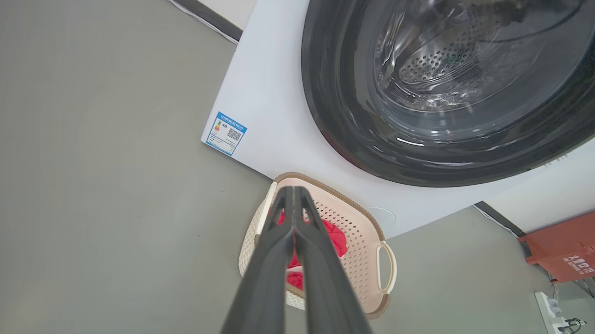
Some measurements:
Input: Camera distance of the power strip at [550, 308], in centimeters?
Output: Approximately 102.0 cm.
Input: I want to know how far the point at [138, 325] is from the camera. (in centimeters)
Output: I'd say 35.9 cm.
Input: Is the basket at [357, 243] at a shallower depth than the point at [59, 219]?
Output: No.
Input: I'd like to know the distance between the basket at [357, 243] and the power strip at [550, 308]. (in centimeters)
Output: Straight line: 120.5 cm.
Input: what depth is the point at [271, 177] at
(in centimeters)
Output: 60.6 cm or so.
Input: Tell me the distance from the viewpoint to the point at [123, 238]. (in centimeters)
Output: Looks like 40.8 cm.
